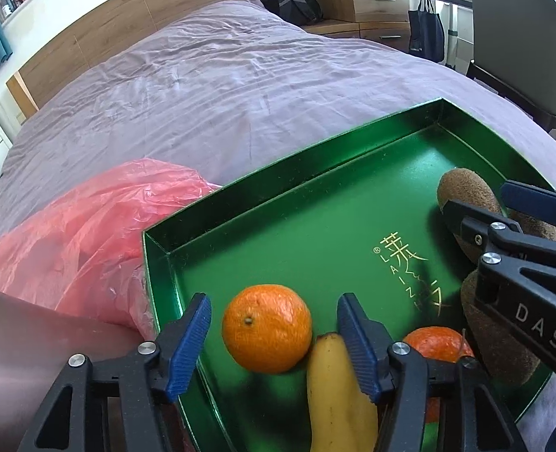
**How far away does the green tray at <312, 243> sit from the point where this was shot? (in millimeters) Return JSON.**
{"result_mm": 165}

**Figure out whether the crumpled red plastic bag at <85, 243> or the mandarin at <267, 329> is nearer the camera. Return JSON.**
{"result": "mandarin"}

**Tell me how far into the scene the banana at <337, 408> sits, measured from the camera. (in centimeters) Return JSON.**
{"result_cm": 8.3}

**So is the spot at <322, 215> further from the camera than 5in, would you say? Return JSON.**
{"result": true}

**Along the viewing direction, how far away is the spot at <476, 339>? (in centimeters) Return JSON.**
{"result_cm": 9.5}

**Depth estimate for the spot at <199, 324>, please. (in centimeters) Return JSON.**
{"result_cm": 10.0}

